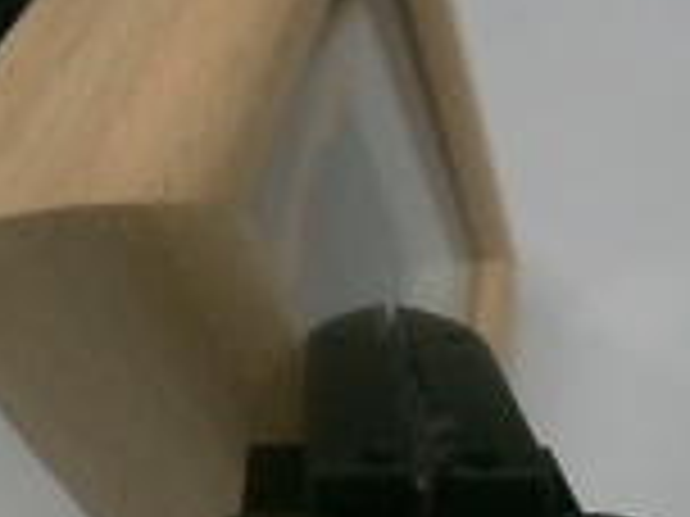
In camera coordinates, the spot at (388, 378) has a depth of nine centimetres.
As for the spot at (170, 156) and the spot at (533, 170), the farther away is the spot at (533, 170).
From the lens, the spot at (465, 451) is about eight centimetres away.
